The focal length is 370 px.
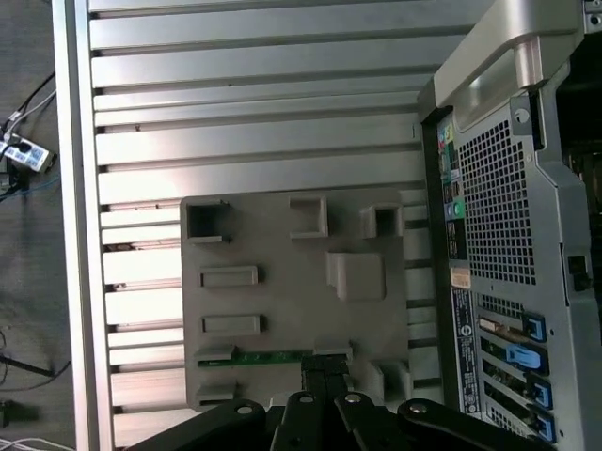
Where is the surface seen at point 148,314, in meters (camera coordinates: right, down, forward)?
(-0.148, 0.082, 0.364)

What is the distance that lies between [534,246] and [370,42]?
262 millimetres

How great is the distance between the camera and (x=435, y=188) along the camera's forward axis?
358 millimetres

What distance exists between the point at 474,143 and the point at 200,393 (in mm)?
318

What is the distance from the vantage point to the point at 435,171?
0.357m

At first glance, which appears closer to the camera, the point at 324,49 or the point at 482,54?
the point at 482,54

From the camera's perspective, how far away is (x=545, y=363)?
0.736 ft

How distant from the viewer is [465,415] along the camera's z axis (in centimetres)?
10.5

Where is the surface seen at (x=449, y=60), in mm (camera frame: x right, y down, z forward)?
(118, -134, 291)

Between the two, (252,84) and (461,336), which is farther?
(252,84)

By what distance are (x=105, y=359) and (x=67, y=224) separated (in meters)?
0.139

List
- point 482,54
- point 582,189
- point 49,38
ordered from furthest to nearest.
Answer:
point 49,38 → point 482,54 → point 582,189

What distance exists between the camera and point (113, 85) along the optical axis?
372 millimetres

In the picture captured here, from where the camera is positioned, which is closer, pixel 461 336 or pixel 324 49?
pixel 461 336

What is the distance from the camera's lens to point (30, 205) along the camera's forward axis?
1.178 metres

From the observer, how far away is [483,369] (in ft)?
1.113

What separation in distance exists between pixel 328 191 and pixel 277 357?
6.54 inches

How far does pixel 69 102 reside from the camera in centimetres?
36.9

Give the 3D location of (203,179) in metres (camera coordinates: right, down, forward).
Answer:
(-0.095, -0.051, 0.370)

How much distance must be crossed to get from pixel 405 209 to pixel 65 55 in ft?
1.236

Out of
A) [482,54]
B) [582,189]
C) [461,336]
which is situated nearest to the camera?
[582,189]

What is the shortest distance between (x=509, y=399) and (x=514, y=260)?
0.126 metres

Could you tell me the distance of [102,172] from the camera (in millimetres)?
372
